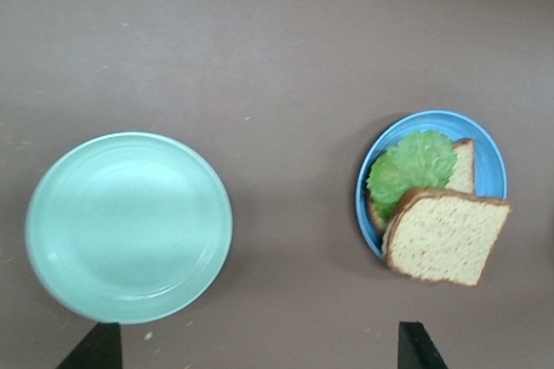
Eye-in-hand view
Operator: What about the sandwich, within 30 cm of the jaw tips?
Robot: no
